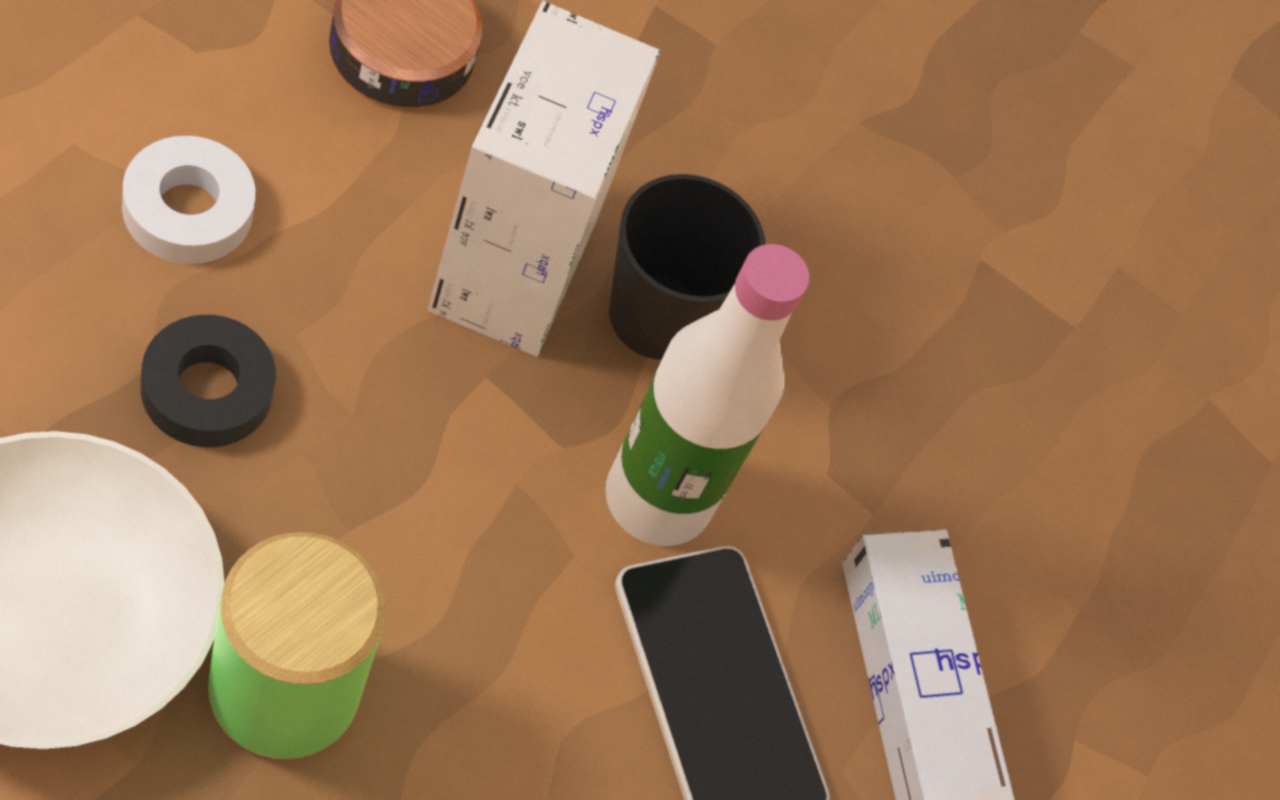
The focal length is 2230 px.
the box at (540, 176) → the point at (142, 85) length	29.0 cm.
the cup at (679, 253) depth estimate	124.4 cm.
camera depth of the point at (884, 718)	115.4 cm.
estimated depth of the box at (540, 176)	108.5 cm.
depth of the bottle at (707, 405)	105.9 cm.
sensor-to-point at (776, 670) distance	115.6 cm.
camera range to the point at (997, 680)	119.1 cm.
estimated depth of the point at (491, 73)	130.6 cm.
